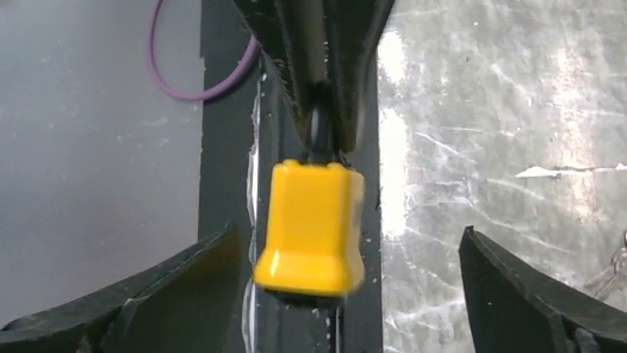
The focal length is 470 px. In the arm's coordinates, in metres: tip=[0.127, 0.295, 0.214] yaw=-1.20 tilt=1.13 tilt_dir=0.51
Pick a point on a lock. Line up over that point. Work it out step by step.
Lock: at (310, 256)
Where the gripper would land: (348, 241)
Error right in the image ~ -0.002 m
Error up in the image ~ -0.007 m
Image right, in the arm's axes = (cos(yaw), sin(yaw)) = (cos(-1.20), sin(-1.20)) = (0.362, -0.932)
Image up, in the arm's axes = (-sin(yaw), cos(yaw)) = (0.932, 0.362)
Move = error right * image right + error up * image up = -0.002 * (0.362, -0.932) + (-0.007) * (0.932, 0.362) = (-0.007, -0.001) m
New position = tip + move = (0.127, 0.295) + (-0.007, -0.001) = (0.120, 0.294) m
Length of the move = sqrt((-0.007)**2 + (-0.001)**2) = 0.007 m
Lined up before the move (within 0.02 m)? 0.007 < 0.02, so yes
